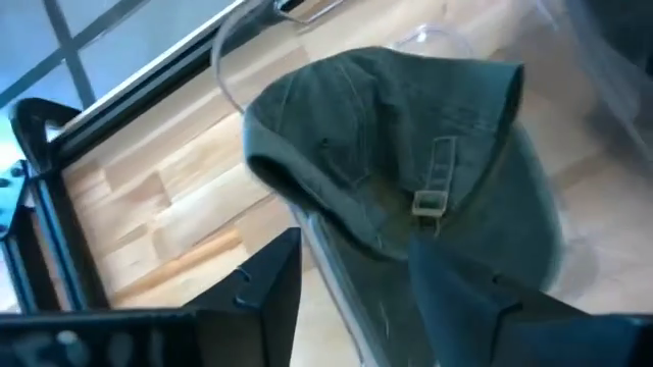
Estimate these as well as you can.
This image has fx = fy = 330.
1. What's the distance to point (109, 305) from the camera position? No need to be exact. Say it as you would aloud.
Thirty-two centimetres
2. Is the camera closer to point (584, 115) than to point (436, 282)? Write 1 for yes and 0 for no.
0
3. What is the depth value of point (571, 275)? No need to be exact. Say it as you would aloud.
Twenty-five centimetres
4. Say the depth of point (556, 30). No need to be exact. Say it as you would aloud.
Twenty-eight centimetres
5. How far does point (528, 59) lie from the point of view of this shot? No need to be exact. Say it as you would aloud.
Twenty-eight centimetres
